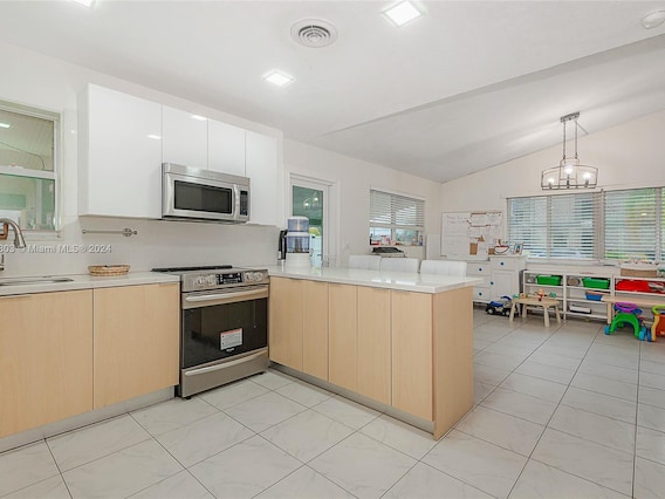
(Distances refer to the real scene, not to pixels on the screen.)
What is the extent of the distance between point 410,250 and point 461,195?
1.67 m

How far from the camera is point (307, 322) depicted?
2.79m

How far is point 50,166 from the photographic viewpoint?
2.47 meters

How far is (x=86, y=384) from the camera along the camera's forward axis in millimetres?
2145

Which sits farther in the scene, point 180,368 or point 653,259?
point 653,259

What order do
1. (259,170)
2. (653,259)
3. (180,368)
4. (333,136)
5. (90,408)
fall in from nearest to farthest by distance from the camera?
(90,408), (180,368), (259,170), (333,136), (653,259)

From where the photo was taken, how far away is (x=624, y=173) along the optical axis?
5.09 meters

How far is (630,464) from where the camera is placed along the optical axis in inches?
70.3

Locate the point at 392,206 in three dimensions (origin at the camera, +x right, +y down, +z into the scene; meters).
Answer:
(0.99, -0.70, 5.61)

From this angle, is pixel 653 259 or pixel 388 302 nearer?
pixel 388 302

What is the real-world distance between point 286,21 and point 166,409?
2648mm

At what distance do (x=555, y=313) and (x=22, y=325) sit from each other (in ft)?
20.4

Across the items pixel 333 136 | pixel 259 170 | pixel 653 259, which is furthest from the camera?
pixel 653 259

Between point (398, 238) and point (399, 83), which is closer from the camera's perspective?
point (399, 83)

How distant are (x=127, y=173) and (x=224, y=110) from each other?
123cm

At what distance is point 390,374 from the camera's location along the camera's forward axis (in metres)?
2.24

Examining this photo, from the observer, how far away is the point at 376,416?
2321mm

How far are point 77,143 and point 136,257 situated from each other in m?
0.91

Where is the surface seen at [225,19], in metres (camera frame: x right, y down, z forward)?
(-0.63, -1.35, 2.03)

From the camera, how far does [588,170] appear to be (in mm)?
5329

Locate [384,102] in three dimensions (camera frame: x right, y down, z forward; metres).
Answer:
(0.47, -1.33, 3.13)

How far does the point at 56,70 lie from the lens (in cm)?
244

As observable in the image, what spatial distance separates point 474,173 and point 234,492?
6310 mm
